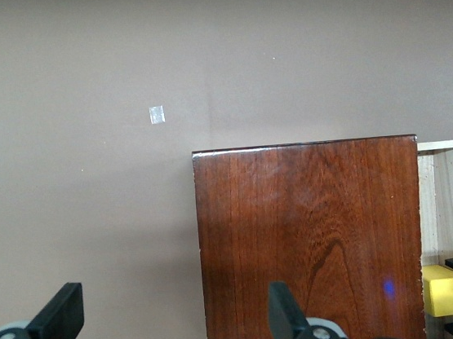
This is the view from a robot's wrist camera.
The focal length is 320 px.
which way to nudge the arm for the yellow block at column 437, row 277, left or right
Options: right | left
right
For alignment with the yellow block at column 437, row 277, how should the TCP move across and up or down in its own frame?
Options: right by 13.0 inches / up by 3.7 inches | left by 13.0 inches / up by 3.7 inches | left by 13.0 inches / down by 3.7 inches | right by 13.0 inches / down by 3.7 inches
right by 13.0 inches / down by 3.7 inches
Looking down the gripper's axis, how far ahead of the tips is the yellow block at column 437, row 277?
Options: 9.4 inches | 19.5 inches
9.4 inches
